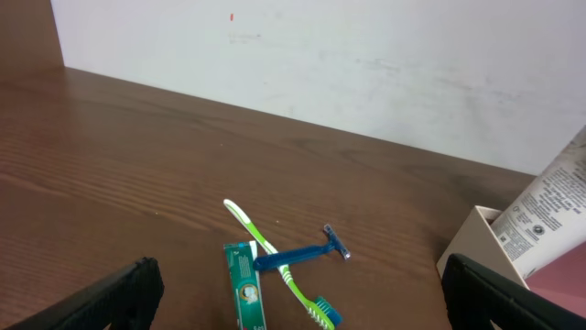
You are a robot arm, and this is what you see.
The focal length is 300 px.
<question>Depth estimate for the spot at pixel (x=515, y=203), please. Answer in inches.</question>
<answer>10.5</answer>
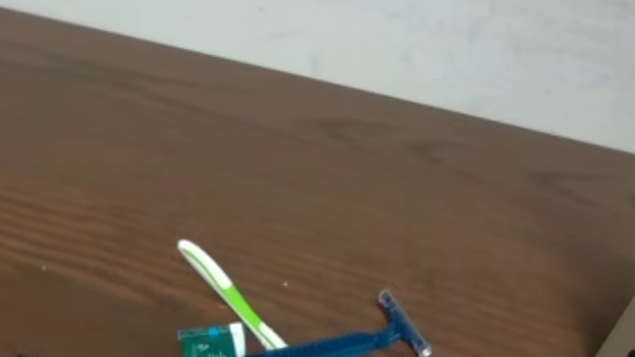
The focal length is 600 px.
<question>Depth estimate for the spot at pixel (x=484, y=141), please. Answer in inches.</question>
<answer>22.6</answer>
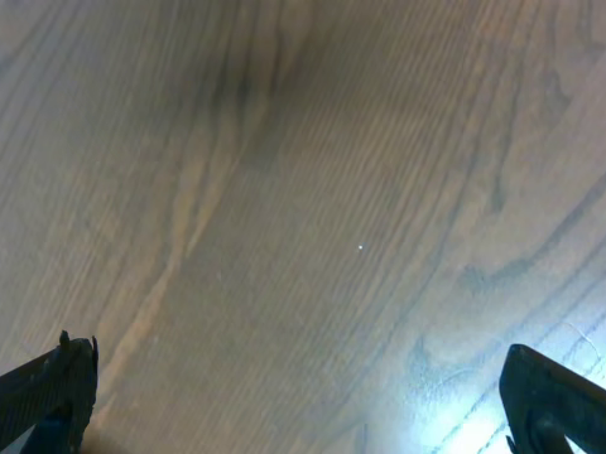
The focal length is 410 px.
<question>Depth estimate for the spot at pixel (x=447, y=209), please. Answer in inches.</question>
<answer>11.0</answer>
